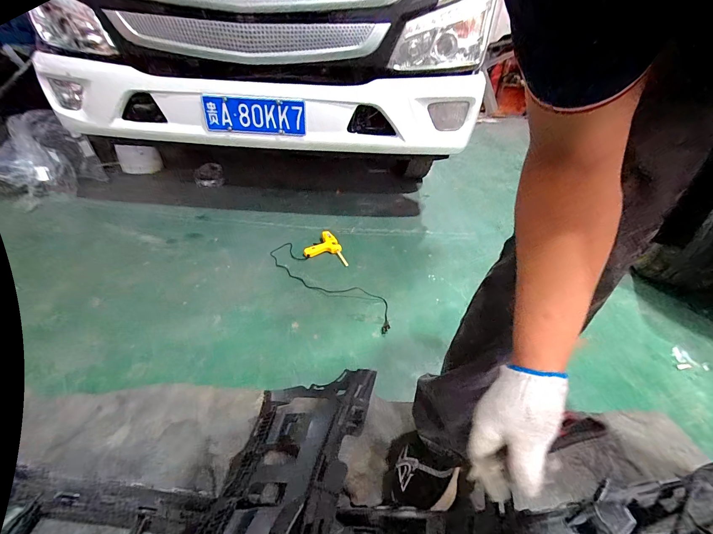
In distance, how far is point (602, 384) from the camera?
33.89 inches

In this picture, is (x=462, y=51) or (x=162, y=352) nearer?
(x=162, y=352)

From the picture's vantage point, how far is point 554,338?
34.0cm

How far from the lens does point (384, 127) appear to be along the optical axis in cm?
135.5

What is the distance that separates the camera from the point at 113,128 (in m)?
1.406

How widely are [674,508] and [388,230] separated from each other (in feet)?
4.285

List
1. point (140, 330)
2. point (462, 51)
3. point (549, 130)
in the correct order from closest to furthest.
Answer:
point (549, 130) → point (140, 330) → point (462, 51)

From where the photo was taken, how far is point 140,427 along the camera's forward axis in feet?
2.244

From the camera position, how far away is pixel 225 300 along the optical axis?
3.524 ft

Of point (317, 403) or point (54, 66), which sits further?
point (54, 66)

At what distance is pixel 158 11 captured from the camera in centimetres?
119.4

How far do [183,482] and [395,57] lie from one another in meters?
1.483

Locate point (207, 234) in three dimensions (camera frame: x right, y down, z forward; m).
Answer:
(-0.672, -0.147, 1.422)

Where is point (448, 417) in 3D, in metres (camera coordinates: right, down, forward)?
(0.168, 0.275, 0.577)

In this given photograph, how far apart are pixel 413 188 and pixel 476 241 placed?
2.793 feet

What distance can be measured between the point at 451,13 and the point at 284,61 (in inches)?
25.85

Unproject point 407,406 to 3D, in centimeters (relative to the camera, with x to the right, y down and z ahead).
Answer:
(12.2, 33.7, 76.2)

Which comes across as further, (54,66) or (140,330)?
(54,66)

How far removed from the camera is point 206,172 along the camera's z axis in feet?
6.882

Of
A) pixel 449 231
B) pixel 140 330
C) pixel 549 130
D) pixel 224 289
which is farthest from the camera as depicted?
pixel 449 231

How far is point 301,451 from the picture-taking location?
56.1 cm

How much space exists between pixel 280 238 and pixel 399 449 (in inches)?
41.32
